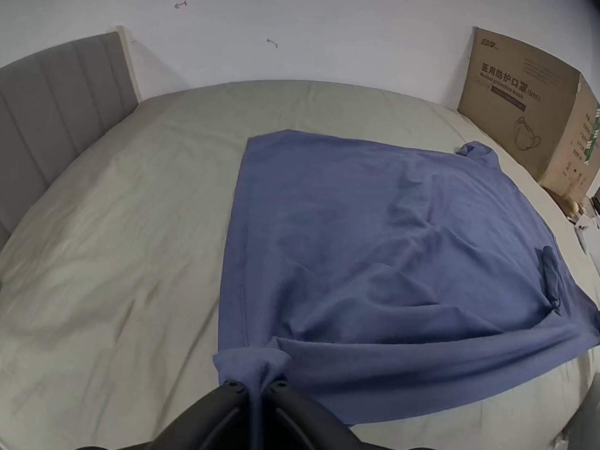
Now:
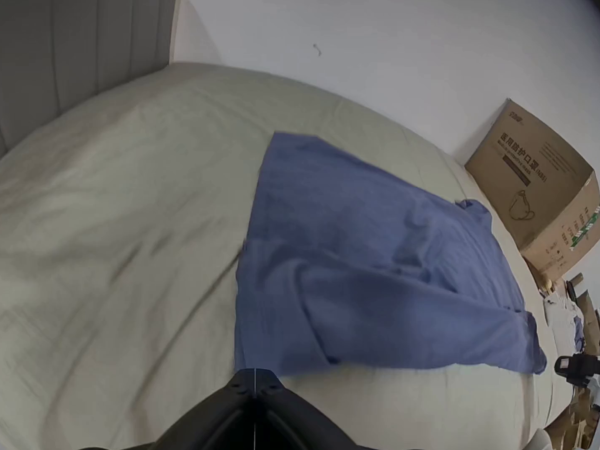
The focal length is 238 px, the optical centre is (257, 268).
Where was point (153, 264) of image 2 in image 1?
[149, 313]
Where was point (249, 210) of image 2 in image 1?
[231, 234]
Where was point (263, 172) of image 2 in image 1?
[240, 188]
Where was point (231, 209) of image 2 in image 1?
[213, 238]
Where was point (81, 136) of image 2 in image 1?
[69, 205]
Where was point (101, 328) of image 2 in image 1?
[115, 382]
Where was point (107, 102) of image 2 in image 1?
[87, 163]
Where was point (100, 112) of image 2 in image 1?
[82, 175]
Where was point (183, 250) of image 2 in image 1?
[173, 293]
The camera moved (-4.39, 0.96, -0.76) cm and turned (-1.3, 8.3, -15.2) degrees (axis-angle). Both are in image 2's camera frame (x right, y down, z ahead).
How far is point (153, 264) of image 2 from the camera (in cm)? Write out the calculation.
Same point in image 1: (149, 313)
Lens distortion: too large to triangulate
Depth by eye ≈ 19.1 cm
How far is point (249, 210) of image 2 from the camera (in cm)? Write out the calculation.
Same point in image 1: (231, 234)
Lens distortion: small
Corrected for the turn = (231, 234) rotated by (1.3, -8.3, 15.2) degrees = (207, 217)
Disparity in x = 207 − 249 = -42 px
Pixels from centre = 207 − 257 = -50 px
Depth = (focal length × move right − pixels from centre × move ahead) / disparity = (238 × (-4.39) − (-50) × (-0.76)) / (-42) = (-1044.82 − 38) / (-42) = -1082.82 / (-42) = 25.8 cm
